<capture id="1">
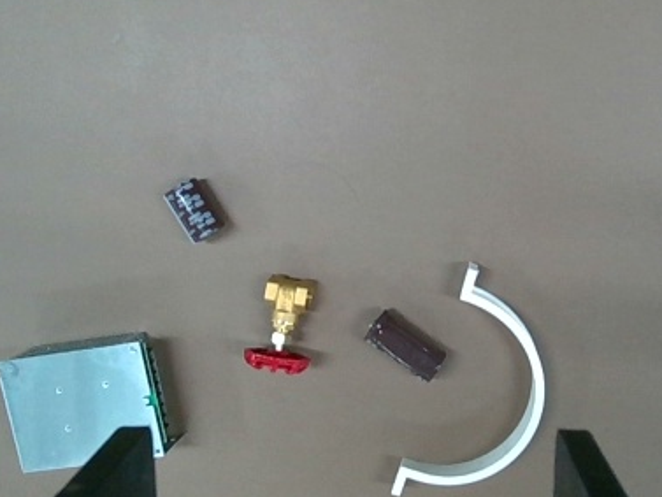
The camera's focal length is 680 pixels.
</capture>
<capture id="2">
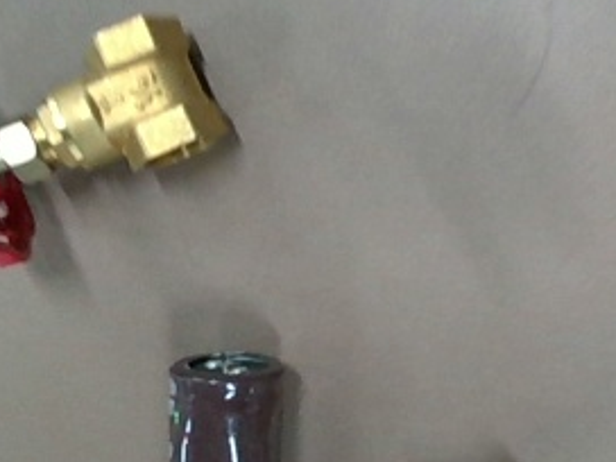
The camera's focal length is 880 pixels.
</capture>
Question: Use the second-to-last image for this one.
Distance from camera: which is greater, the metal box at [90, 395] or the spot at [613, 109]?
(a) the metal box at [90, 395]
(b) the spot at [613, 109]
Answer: a

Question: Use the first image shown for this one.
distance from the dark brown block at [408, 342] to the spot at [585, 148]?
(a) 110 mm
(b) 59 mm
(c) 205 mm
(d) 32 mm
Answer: c

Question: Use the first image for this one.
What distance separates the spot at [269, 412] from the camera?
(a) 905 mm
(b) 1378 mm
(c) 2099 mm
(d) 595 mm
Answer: d

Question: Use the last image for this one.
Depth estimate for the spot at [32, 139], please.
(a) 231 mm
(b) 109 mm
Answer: a

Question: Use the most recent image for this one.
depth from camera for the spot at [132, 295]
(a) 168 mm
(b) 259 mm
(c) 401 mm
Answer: b

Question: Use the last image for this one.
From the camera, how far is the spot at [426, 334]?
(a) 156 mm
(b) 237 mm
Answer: b

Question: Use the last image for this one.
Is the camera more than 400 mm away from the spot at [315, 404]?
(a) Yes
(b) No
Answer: b

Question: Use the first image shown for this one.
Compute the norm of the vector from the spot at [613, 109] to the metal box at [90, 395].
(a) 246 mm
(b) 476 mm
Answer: b

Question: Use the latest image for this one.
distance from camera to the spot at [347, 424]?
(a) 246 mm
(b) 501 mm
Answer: a

